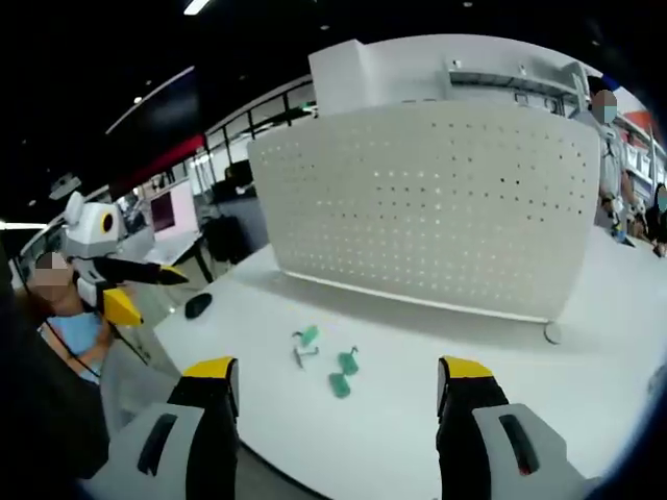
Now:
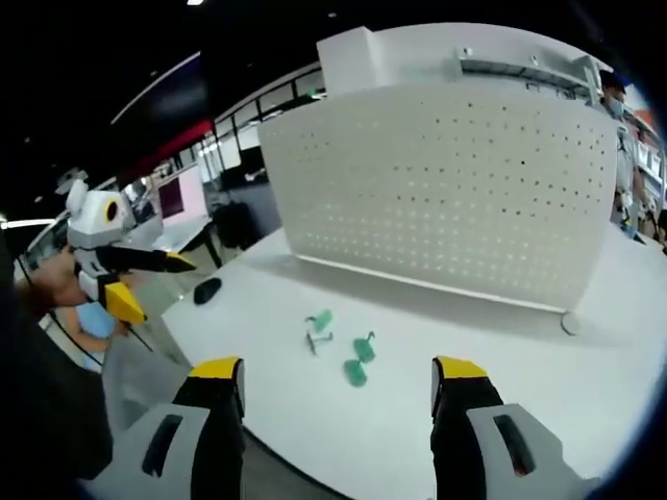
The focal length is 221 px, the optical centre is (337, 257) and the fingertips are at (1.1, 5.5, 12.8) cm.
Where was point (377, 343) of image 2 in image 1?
[360, 357]
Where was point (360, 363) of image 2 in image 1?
[344, 375]
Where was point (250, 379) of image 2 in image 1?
[244, 381]
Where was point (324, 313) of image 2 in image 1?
[310, 328]
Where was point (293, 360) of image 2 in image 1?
[281, 373]
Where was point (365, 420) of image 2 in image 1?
[349, 429]
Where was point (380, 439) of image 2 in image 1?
[365, 447]
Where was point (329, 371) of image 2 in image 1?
[315, 383]
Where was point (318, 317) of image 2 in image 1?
[304, 332]
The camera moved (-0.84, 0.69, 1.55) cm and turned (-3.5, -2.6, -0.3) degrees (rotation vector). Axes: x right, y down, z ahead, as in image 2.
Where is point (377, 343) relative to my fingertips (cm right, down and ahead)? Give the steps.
Match in image 1: (360, 357)
Lens distortion: small
Without the rotation = (360, 357) rotated by (3.5, 2.6, 0.3) degrees = (369, 342)
Parallax in x = 369 − 377 = -8 px, too small to triangulate
Depth by eye ≈ 32.5 cm
Right of the camera ≈ 6.4 cm
Down from the camera ≈ 13.4 cm
Offset = (right, down, depth) − fingertips = (6.4, 13.4, 32.5) − (1.1, 5.5, 12.8) = (5.3, 7.9, 19.7) cm
Is that point where the fingertips would close? no
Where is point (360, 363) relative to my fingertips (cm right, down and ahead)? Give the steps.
Match in image 1: (344, 375)
Lens distortion: small
Without the rotation = (344, 375) rotated by (3.5, 2.6, 0.3) degrees = (353, 358)
Parallax in x = 353 − 360 = -7 px, too small to triangulate
Depth by eye ≈ 29.9 cm
Right of the camera ≈ 3.3 cm
Down from the camera ≈ 15.5 cm
Offset = (right, down, depth) − fingertips = (3.3, 15.5, 29.9) − (1.1, 5.5, 12.8) = (2.2, 10.0, 17.1) cm
Is that point where the fingertips would close? no
